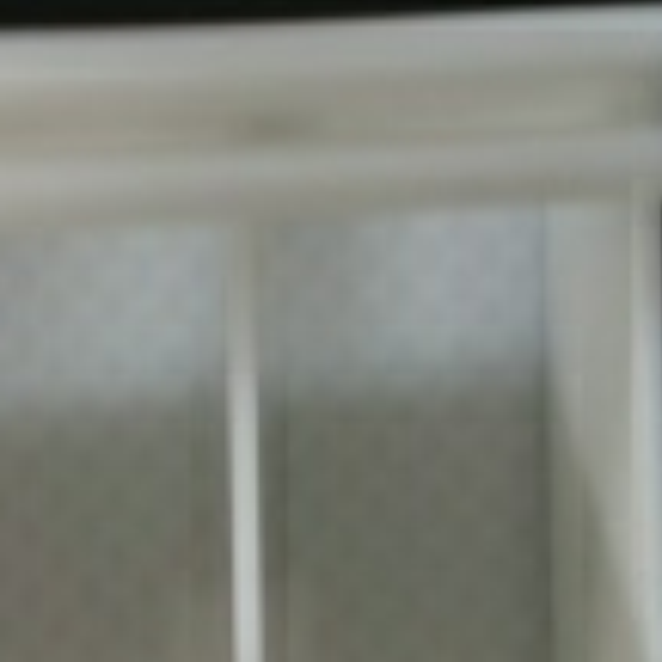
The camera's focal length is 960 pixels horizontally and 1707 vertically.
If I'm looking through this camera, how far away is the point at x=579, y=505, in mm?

178 mm

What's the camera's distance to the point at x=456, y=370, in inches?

7.6 in

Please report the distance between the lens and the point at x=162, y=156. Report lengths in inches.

5.4 in

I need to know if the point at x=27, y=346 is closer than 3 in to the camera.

no

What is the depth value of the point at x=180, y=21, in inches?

7.5 in

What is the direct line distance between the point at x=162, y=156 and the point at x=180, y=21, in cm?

5.6 cm

